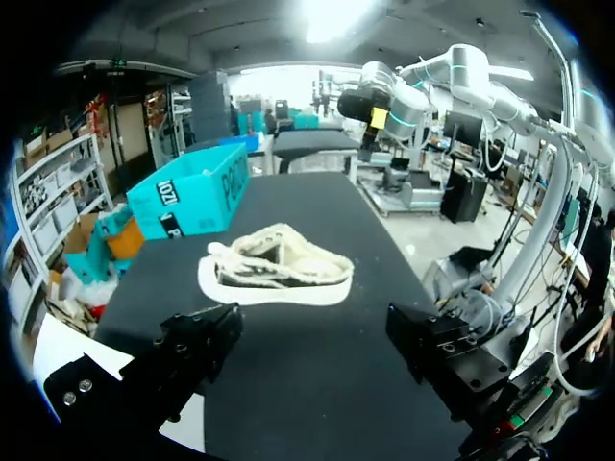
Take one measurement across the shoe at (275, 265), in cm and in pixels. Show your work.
Physical size ≈ 12.3 cm
Edge pixels: (275, 225), (275, 302)
Apparent size = 302 - 225 = 77 px
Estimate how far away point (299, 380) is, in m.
0.21
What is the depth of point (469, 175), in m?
1.57
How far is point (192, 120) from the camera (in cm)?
131.1
